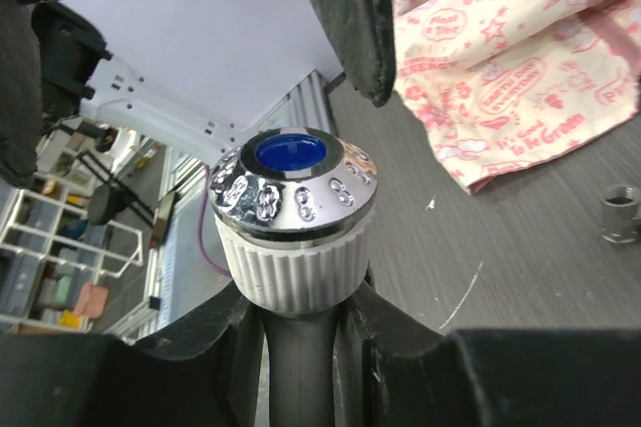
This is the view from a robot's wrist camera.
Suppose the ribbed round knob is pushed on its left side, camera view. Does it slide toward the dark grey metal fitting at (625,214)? Yes.
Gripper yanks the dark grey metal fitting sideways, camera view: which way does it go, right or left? Left.
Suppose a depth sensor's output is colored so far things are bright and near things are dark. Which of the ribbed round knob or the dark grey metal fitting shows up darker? The ribbed round knob.
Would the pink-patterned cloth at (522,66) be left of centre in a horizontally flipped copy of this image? Yes.
